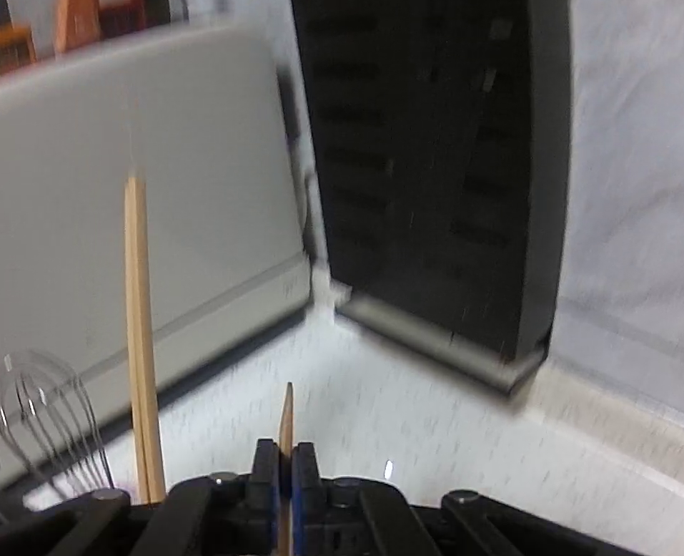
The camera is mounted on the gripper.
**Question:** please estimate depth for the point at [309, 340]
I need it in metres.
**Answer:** Roughly 0.465 m.

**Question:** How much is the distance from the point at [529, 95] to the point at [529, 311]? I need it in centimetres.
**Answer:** Roughly 12.5 cm.

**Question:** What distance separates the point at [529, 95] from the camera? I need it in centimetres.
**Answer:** Roughly 23.0 cm.

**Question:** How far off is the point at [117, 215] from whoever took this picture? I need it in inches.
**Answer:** Roughly 13.1 in.

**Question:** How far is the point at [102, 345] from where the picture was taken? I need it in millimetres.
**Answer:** Roughly 350 mm.

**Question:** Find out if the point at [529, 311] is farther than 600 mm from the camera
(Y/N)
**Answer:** N.

